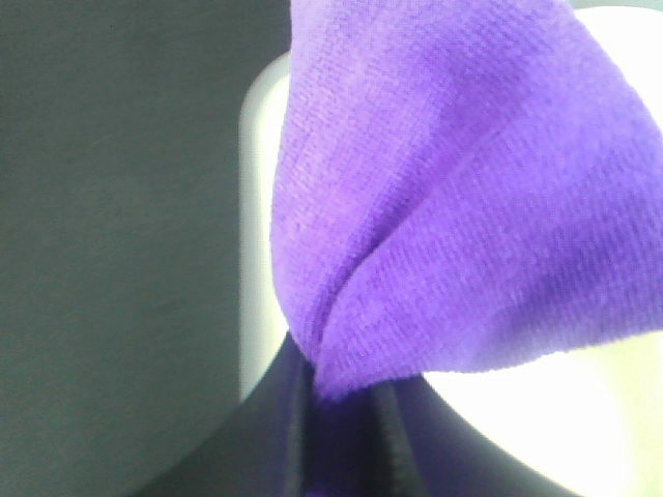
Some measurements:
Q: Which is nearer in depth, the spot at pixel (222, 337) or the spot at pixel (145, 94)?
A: The spot at pixel (222, 337).
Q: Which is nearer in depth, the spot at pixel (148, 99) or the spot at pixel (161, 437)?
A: The spot at pixel (161, 437).
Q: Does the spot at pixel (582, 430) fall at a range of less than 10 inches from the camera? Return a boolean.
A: False
